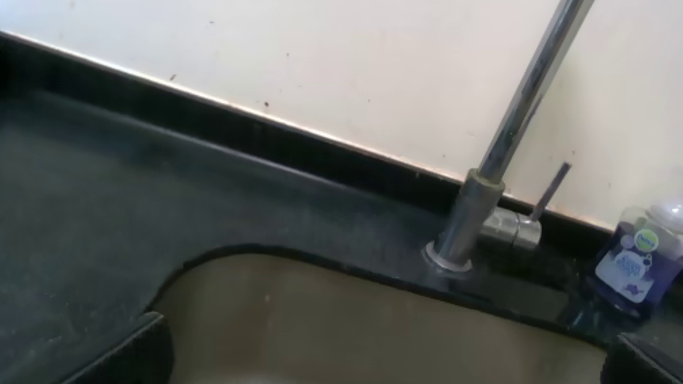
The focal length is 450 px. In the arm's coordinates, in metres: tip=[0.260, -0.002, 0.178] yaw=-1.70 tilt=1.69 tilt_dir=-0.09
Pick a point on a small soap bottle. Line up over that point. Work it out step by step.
Small soap bottle: pixel (644, 257)
Where the gripper would land: below the picture
Offset right in the picture ~ 0.266 m
Offset up in the picture ~ 0.293 m
Picture right, in the arm's axes = (cos(yaw), sin(yaw)) = (cos(-1.70), sin(-1.70)) = (-0.129, -0.992)
Picture up, in the arm's axes = (-sin(yaw), cos(yaw)) = (0.992, -0.129)
Move = offset right * picture right + offset up * picture up = 0.266 * (-0.129, -0.992) + 0.293 * (0.992, -0.129) = (0.256, -0.302) m
Target = tip + move = (0.260, -0.002) + (0.256, -0.302) = (0.516, -0.304) m
Length of the move = sqrt(0.256**2 + (-0.302)**2) = 0.396 m
Lined up already (within 0.02 m)? 0.396 >= 0.02, so no
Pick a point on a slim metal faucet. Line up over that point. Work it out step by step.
Slim metal faucet: pixel (526, 92)
Where the gripper would land: below the picture
Offset right in the picture ~ 0.087 m
Offset up in the picture ~ 0.272 m
Picture right, in the arm's axes = (cos(yaw), sin(yaw)) = (cos(-1.70), sin(-1.70)) = (-0.129, -0.992)
Picture up, in the arm's axes = (-sin(yaw), cos(yaw)) = (0.992, -0.129)
Move = offset right * picture right + offset up * picture up = 0.087 * (-0.129, -0.992) + 0.272 * (0.992, -0.129) = (0.259, -0.121) m
Target = tip + move = (0.260, -0.002) + (0.259, -0.121) = (0.519, -0.123) m
Length of the move = sqrt(0.259**2 + (-0.121)**2) = 0.286 m
Lined up already (within 0.02 m)? 0.286 >= 0.02, so no
